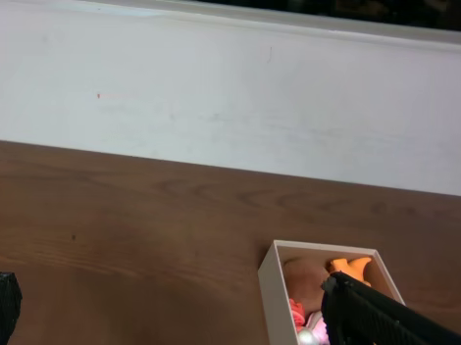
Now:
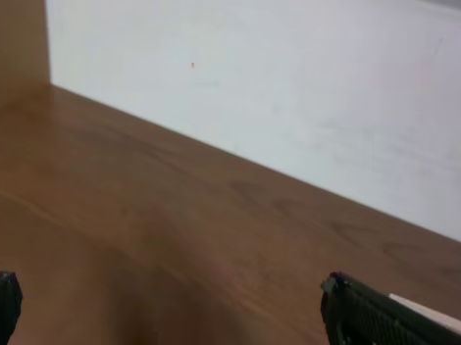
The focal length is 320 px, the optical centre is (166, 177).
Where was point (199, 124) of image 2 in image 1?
[117, 142]
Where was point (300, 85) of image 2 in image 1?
[186, 96]
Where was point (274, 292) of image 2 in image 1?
[204, 261]
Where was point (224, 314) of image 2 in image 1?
[171, 290]
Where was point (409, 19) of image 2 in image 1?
[244, 38]
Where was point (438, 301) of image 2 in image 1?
[318, 229]
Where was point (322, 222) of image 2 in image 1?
[231, 196]
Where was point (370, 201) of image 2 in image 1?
[263, 167]
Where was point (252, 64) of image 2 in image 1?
[144, 88]
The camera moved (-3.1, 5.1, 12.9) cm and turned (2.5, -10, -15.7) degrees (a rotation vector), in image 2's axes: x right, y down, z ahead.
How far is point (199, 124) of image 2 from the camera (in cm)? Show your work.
Same point in image 1: (117, 142)
Lens distortion: small
Without the rotation = (117, 142) rotated by (-2.5, 10, 15.7) degrees = (182, 152)
Disparity in y = 152 - 124 = 28 px
Pixels from centre = 152 - 177 = -25 px
Depth = (focal length * move down - pixels from centre * move ahead) / disparity = (320 * 5.1 - (-25) * 12.9) / 28 = (1632 - (-322.5)) / 28 = 1954.5 / 28 = 69.8 cm
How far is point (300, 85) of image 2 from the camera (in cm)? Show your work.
Same point in image 1: (186, 96)
Lens distortion: small
Without the rotation = (186, 96) rotated by (-2.5, 10, 15.7) degrees = (262, 125)
Disparity in y = 125 - 85 = 40 px
Pixels from centre = 125 - 177 = -52 px
Depth = (focal length * move down - pixels from centre * move ahead) / disparity = (320 * 5.1 - (-52) * 12.9) / 40 = (1632 - (-670.8)) / 40 = 2302.8 / 40 = 57.6 cm
